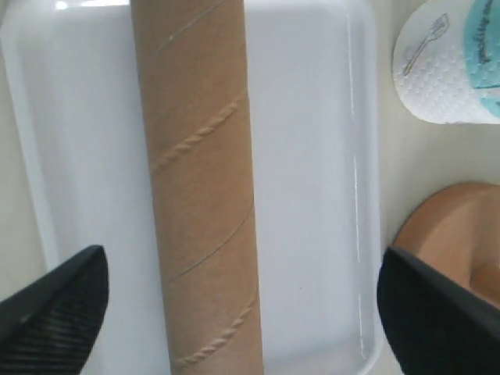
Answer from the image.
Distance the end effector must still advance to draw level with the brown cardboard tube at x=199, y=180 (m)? 0.052 m ahead.
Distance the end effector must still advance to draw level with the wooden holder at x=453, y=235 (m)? 0.119 m ahead.
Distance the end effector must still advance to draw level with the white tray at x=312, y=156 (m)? 0.128 m ahead.
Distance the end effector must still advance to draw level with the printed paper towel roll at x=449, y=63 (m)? 0.102 m ahead.
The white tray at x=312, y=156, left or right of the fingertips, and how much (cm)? My estimate is 4.2 cm to the right.
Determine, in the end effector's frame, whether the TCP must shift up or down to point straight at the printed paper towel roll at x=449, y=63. It's up.
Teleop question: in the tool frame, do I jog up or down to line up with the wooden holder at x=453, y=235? It's down in the gripper's frame.
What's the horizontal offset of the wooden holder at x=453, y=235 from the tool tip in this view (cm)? 13.5 cm to the right or so.
